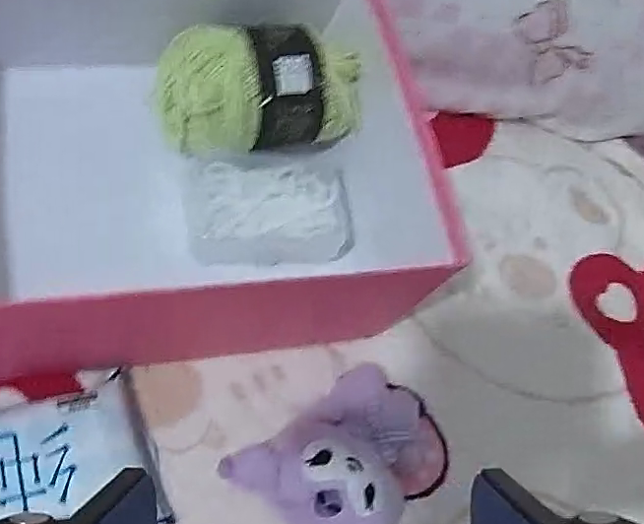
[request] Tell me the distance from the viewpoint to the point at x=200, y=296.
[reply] 30.6 cm
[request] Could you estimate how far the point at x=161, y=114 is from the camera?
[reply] 42.3 cm
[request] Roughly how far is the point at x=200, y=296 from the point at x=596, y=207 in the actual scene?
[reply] 36.6 cm
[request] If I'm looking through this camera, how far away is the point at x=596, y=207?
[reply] 55.1 cm
